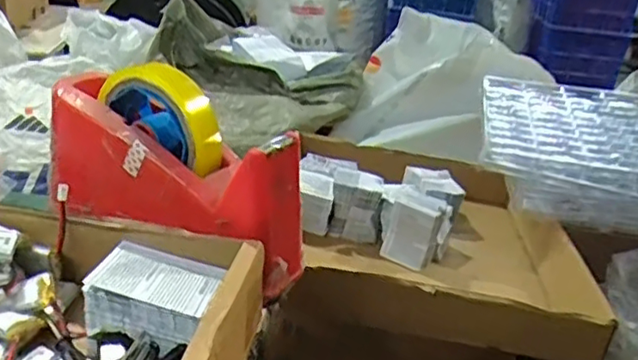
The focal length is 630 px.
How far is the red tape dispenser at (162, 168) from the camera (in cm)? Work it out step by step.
Endpoints: (50, 182), (298, 182)
Physical span ≈ 16.8 cm
Span in the image = 298 - 50 = 248 px
Distance = focal length * physical span / span in the image = 630 * 16.8 / 248 = 42.7 cm
